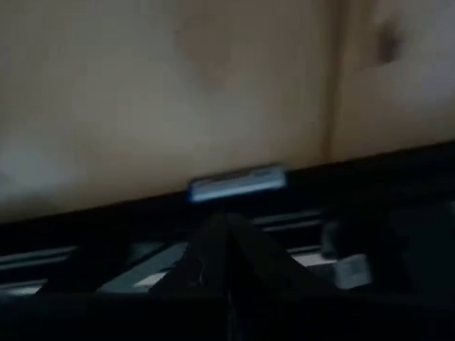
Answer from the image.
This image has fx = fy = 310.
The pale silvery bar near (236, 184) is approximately 1.0 cm in width.
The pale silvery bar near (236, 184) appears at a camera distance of 13.2 cm.
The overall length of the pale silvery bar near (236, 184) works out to 4.3 cm.
